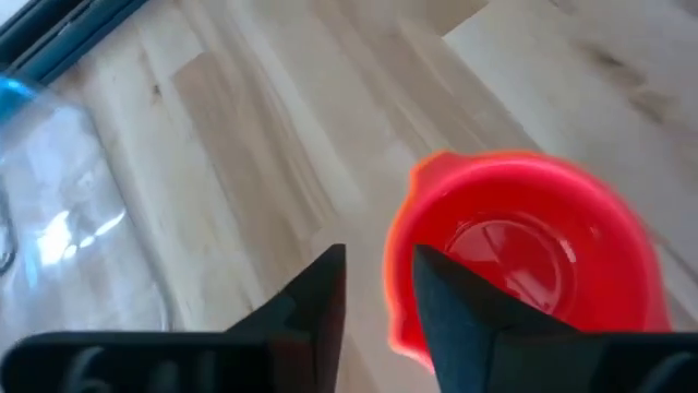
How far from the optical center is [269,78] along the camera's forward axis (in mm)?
238

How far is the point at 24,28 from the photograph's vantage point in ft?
1.029

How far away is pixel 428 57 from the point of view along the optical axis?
0.205m

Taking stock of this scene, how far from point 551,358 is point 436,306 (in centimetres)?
4.0

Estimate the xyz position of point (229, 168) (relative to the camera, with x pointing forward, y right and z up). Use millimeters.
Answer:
(230, -80, 20)

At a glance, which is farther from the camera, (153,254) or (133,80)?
(133,80)

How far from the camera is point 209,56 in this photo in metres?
0.260

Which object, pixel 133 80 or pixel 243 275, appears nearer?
pixel 243 275

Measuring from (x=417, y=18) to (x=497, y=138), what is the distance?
0.092 meters

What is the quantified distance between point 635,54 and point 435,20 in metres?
0.103

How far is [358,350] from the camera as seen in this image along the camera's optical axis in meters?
0.179

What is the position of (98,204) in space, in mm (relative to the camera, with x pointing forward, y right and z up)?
(259, -187, -3)

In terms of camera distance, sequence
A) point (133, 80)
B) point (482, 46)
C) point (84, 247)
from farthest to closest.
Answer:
point (133, 80) → point (84, 247) → point (482, 46)

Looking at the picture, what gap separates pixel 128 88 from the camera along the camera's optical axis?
28.0 centimetres

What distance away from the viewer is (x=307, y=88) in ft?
0.743

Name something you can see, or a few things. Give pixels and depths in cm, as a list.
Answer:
- red cup (522, 251): 15.4 cm

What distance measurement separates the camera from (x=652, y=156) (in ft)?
0.520

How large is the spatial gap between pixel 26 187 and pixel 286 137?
238 mm
